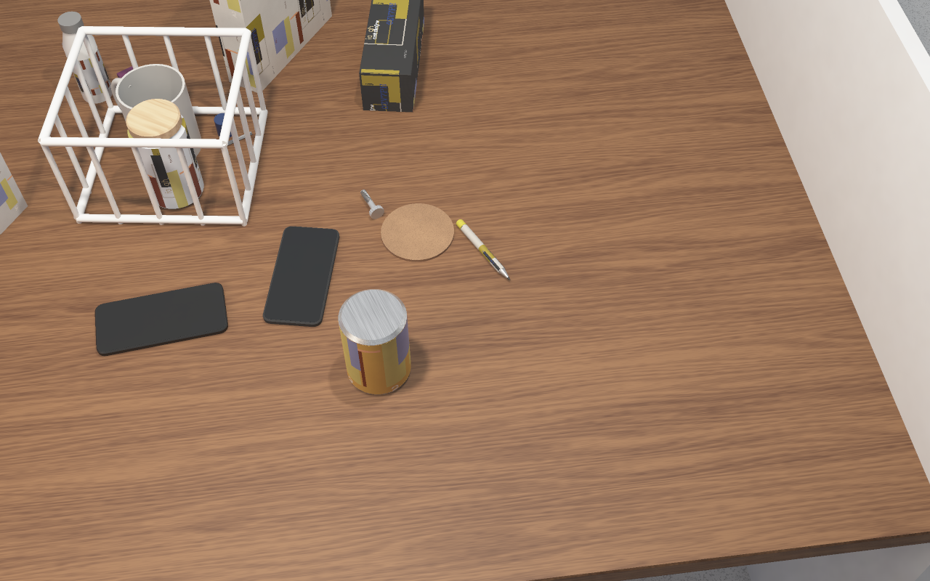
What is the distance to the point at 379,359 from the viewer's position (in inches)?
44.31

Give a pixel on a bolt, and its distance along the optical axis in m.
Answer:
(374, 208), 1.329 m

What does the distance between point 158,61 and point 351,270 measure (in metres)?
0.490

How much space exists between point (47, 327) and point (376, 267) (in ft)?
1.305

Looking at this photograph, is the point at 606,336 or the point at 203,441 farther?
the point at 606,336

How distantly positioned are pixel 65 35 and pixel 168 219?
0.971 feet

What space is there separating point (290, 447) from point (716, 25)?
0.907m

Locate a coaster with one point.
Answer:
[417,232]

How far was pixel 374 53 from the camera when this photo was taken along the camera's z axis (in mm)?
1427

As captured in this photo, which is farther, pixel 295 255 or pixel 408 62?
pixel 408 62

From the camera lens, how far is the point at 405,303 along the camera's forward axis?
1264mm

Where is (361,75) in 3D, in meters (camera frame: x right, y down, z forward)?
(-0.140, -0.290, 1.408)

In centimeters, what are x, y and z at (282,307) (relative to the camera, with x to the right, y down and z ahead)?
(-21.8, 2.0, 125.1)

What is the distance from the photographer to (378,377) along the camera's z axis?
1.154 m

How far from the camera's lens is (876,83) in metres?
1.151

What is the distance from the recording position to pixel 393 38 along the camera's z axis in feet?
4.742

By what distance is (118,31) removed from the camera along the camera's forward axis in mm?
1335

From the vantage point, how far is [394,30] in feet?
4.771

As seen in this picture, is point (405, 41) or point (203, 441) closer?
point (203, 441)
